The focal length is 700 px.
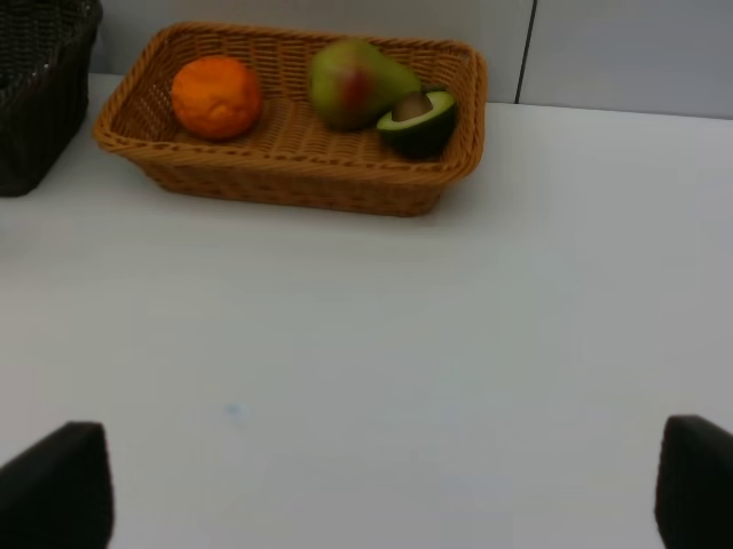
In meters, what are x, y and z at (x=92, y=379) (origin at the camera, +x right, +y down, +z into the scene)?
(-0.179, 0.067, 0.456)

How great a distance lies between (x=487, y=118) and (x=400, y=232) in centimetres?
18.0

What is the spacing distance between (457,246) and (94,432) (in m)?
0.46

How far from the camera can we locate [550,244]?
548 millimetres

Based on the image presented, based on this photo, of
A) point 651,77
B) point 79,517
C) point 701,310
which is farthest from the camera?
point 651,77

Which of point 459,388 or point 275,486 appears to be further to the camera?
point 459,388

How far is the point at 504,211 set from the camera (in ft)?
1.88

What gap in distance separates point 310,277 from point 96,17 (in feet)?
1.02

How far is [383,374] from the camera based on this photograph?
1.511 feet

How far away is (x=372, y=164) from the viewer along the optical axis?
511 mm

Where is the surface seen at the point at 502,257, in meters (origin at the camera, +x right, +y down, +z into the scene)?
(0.102, -0.014, 0.536)

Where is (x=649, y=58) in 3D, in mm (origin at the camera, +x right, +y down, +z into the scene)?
(253, -196, 636)

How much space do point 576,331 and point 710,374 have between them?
0.09m

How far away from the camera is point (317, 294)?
0.51m

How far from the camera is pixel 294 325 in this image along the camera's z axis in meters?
0.49

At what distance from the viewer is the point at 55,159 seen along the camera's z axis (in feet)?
1.99

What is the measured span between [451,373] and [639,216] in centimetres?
22.7

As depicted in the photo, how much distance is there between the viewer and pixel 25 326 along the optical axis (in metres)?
0.48

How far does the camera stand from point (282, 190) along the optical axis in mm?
550

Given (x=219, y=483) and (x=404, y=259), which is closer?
(x=219, y=483)

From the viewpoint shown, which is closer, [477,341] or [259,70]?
[477,341]

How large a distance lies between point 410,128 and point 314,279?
15.2 cm

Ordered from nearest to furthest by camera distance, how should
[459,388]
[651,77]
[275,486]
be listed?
1. [275,486]
2. [459,388]
3. [651,77]
